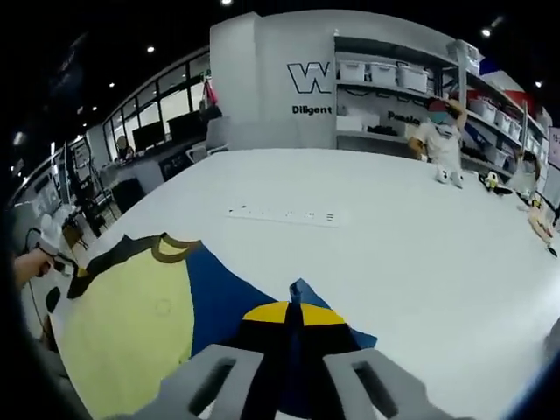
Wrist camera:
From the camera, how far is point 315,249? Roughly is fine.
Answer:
30 cm from the camera.
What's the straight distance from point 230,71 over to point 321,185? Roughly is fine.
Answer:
Roughly 244 cm in a straight line.
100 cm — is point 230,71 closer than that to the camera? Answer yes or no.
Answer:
No.
